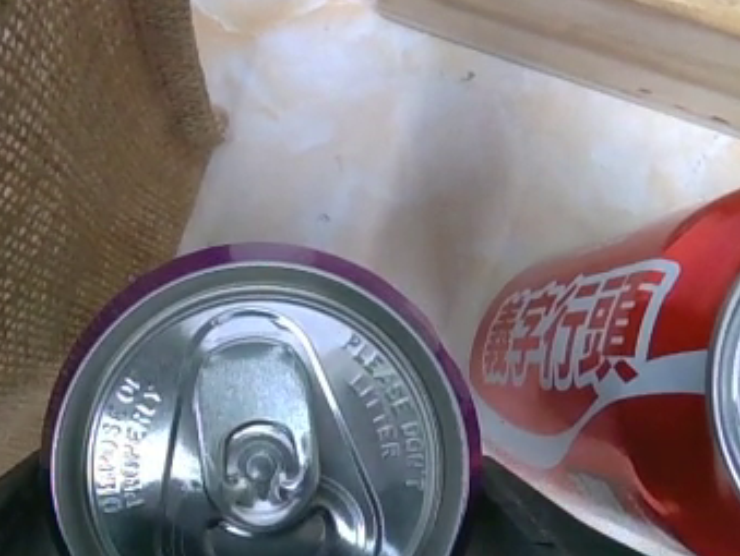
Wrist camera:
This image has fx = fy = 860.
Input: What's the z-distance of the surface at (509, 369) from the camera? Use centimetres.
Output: 18.2
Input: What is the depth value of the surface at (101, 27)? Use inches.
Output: 5.0
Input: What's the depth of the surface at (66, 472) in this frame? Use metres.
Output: 0.113
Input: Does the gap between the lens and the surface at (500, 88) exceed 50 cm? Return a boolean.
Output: False
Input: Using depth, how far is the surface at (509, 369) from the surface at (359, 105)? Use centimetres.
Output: 8.8
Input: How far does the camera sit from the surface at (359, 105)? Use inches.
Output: 9.1
